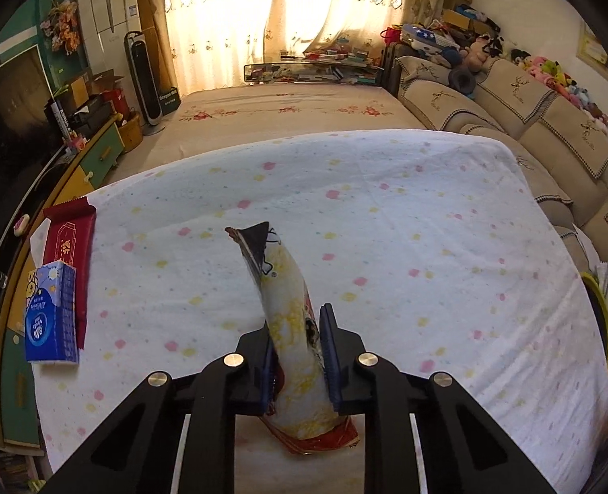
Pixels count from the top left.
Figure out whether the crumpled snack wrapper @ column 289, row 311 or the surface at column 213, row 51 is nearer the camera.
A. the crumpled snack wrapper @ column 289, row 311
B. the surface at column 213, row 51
A
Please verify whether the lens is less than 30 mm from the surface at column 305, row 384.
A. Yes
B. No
B
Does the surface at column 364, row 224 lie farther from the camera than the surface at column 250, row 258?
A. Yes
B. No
A
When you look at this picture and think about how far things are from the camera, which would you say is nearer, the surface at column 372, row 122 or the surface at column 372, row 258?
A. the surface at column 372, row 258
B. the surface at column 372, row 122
A
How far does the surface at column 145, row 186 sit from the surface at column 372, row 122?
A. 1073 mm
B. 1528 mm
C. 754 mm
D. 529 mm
B
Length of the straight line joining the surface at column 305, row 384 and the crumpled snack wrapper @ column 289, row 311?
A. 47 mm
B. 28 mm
B
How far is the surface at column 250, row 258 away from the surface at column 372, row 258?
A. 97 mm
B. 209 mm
A
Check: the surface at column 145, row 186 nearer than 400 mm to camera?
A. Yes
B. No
A
